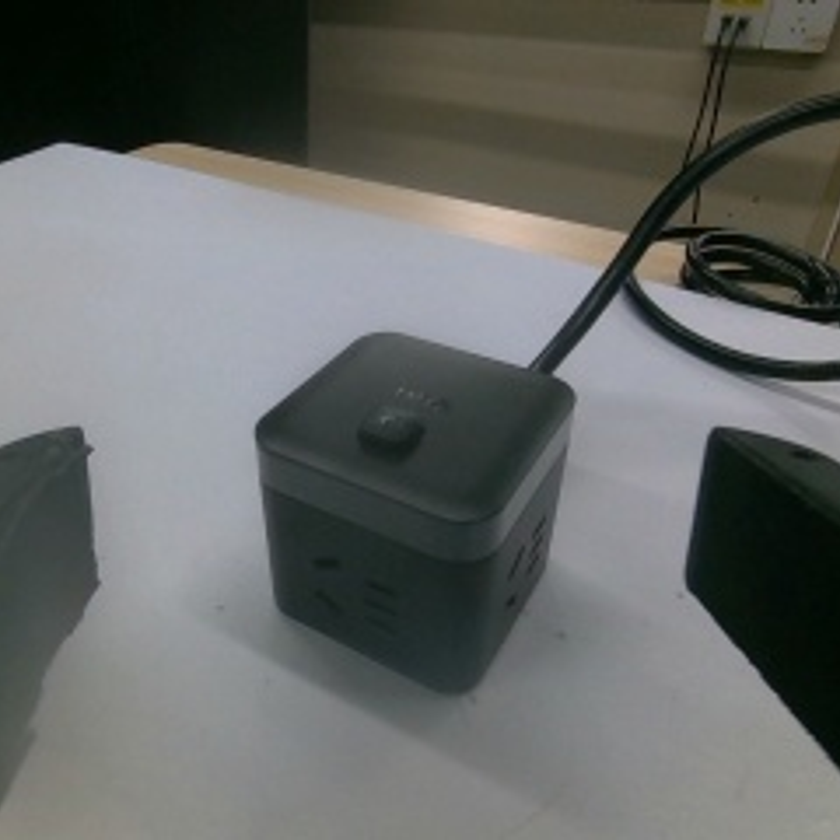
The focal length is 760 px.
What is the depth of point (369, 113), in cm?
158.4
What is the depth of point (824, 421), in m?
0.257
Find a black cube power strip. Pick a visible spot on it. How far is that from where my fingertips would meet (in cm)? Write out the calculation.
Where the fingertips would meet: pixel (381, 463), depth ≈ 11.2 cm
Black cube power strip: pixel (418, 505), depth ≈ 15.1 cm
Forward = object depth - fingertip depth = 15.1 - 11.2 = 3.9 cm
Right of the fingertips ≈ 1.0 cm
Down from the fingertips ≈ 1.1 cm
Total distance = sqrt(forward^2 + right^2 + down^2) = sqrt(3.9^2 + 1.0^2 + 1.1^2) = 4.2 cm
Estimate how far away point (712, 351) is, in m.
0.286
